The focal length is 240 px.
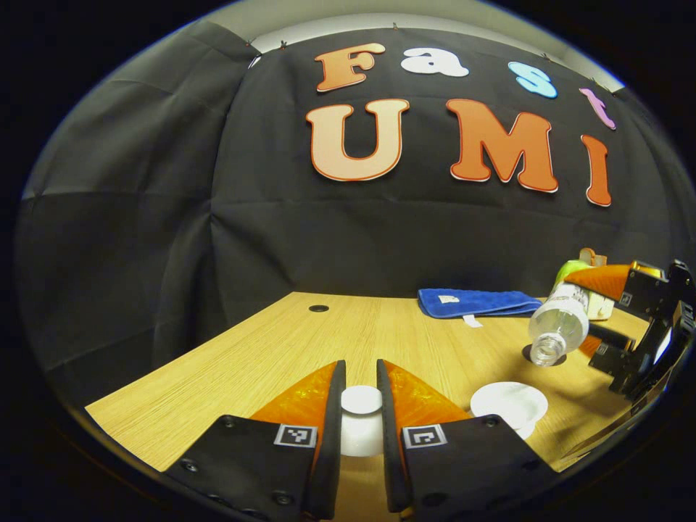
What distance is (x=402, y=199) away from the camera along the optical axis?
0.62 metres

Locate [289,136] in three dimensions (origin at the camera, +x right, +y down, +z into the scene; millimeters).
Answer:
(-192, -452, 629)

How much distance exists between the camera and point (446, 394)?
24.8cm

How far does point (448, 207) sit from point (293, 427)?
0.66 metres

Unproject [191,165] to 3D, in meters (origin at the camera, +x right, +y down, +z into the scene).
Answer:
(-0.448, -0.307, 0.494)

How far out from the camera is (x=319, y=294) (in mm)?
747

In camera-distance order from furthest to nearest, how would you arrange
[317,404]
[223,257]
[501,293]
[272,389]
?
1. [223,257]
2. [501,293]
3. [272,389]
4. [317,404]

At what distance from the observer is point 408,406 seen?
3.46 inches

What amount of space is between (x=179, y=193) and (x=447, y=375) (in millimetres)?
755

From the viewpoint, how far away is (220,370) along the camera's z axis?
28.1 centimetres

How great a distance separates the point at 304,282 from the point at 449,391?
22.90 inches

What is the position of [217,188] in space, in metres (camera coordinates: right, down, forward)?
(-0.419, -0.261, 0.624)

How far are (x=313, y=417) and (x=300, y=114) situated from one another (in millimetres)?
828

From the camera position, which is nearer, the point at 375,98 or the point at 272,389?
the point at 272,389

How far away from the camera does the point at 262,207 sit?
2.198ft

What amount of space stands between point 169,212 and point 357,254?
0.56 metres

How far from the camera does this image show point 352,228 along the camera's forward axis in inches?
26.40

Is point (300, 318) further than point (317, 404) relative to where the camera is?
Yes

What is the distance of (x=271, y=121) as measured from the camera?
0.62 meters

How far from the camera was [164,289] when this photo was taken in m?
0.45

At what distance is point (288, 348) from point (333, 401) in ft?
1.08

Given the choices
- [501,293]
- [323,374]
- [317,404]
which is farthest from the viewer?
[501,293]

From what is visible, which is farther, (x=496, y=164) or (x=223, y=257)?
(x=223, y=257)
